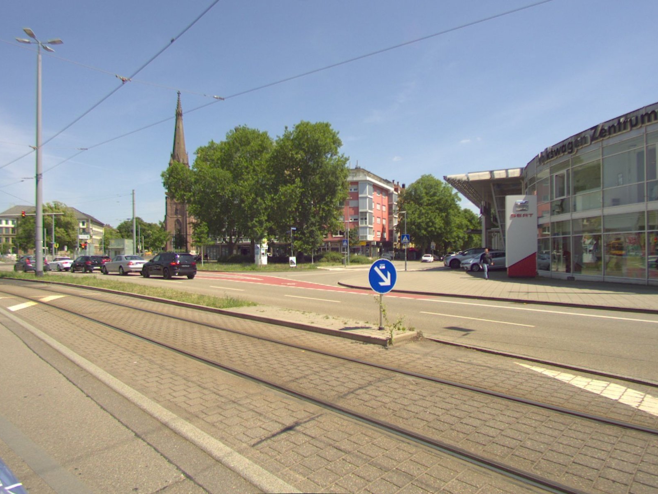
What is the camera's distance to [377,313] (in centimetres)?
1061

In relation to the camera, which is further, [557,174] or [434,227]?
[434,227]

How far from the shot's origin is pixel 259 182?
2115 inches

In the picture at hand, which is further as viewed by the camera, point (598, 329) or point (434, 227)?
point (434, 227)

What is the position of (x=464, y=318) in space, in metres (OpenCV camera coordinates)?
(3.17, 1.64, 9.86)

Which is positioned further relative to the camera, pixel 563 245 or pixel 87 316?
pixel 563 245

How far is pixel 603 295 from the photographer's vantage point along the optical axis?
1427cm

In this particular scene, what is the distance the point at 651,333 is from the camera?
26.7 feet

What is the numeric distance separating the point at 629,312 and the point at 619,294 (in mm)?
3115

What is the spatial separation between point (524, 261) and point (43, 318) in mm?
23138

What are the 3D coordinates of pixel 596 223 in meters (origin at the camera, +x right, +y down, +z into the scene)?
(13.75, -1.20, 22.00)

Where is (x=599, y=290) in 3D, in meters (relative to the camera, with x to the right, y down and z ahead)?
(9.99, 1.58, 15.82)

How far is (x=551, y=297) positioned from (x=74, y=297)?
53.9 feet

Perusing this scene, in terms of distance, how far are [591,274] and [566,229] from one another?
4844mm

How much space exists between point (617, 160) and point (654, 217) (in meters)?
2.95

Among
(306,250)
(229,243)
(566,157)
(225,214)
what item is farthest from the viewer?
(229,243)

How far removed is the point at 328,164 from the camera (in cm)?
5393

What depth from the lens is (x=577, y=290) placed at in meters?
16.4

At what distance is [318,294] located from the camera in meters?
16.8

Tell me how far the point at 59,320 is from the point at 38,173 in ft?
64.3

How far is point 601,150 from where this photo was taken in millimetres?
19735

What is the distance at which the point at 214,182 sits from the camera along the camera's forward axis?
55.3m

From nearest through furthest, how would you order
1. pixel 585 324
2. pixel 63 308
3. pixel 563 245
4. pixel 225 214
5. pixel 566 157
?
pixel 585 324
pixel 63 308
pixel 566 157
pixel 563 245
pixel 225 214
